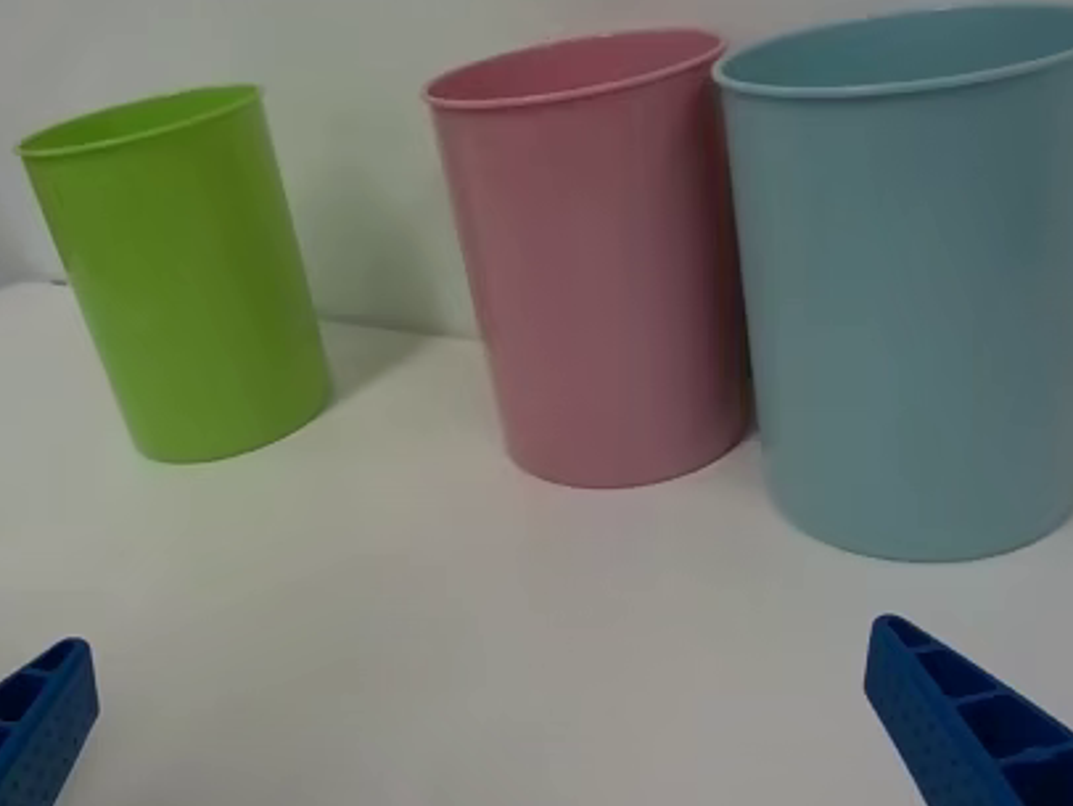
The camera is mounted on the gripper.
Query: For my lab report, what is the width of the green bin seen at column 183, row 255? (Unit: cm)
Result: Roughly 14.5 cm.
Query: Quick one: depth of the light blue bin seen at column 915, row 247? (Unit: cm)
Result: 42.2 cm or so.
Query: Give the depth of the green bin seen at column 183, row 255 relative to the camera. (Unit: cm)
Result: Its depth is about 65.0 cm.
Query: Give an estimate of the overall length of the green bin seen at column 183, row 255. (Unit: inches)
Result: close to 10.4 in
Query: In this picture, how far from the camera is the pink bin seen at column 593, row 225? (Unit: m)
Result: About 0.517 m.
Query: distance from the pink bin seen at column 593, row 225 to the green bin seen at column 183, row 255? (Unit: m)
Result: Around 0.275 m.
